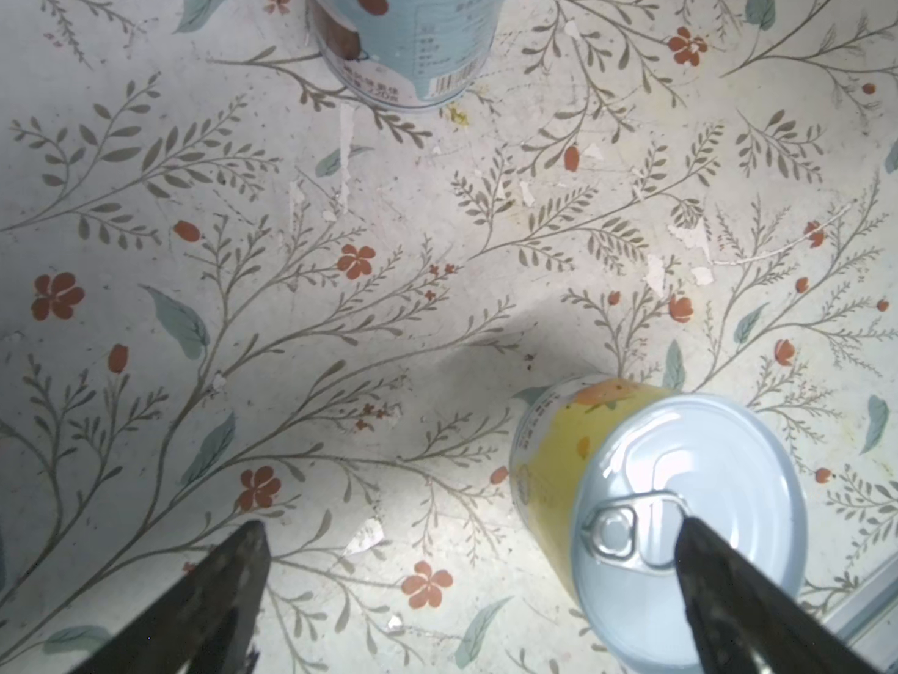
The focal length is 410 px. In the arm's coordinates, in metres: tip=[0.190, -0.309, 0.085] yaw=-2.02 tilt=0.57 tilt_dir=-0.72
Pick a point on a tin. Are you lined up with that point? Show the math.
Tin: at (405, 0)
Where the gripper would land: (435, 460)
Error right in the picture ~ -0.014 m
Error up in the picture ~ 0.132 m
Picture right, in the arm's axes = (cos(yaw), sin(yaw)) = (cos(-2.02), sin(-2.02)) = (-0.434, -0.901)
Picture up, in the arm's axes = (-sin(yaw), cos(yaw)) = (0.901, -0.434)
Move = error right * picture right + error up * picture up = -0.014 * (-0.434, -0.901) + 0.132 * (0.901, -0.434) = (0.125, -0.045) m
Goal = tip + move = (0.190, -0.309) + (0.125, -0.045) = (0.315, -0.354) m
Distance to move = sqrt(0.125**2 + (-0.045)**2) = 0.133 m
Lined up (within 0.02 m)? 0.133 >= 0.02, so no
